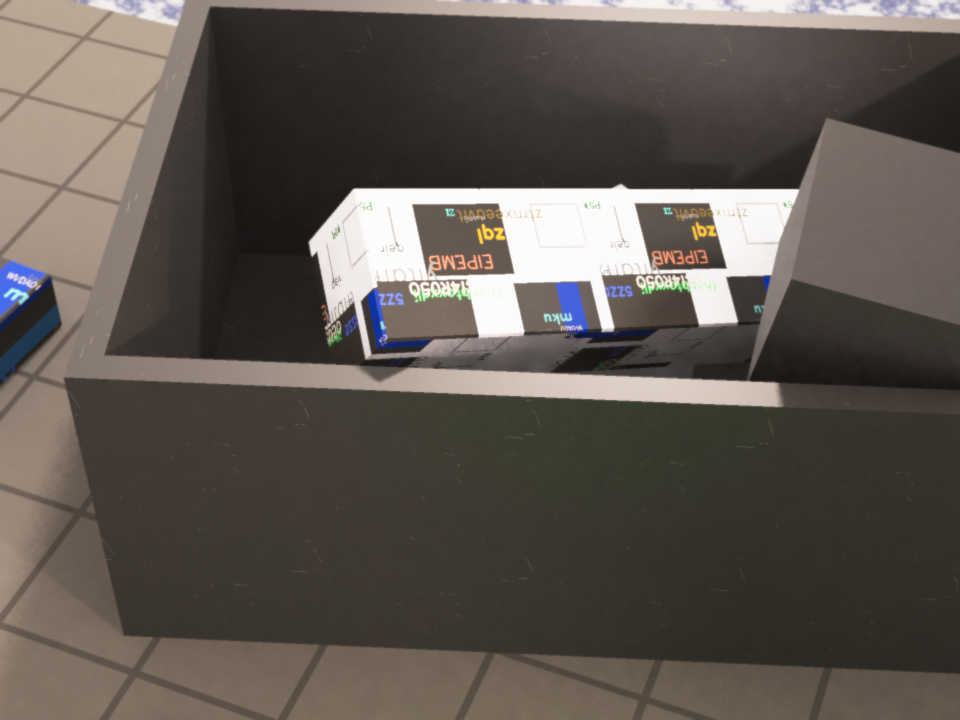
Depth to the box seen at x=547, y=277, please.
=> 48.9 centimetres
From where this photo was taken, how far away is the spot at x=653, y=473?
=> 47.3 centimetres
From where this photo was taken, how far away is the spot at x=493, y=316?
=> 47.6 centimetres
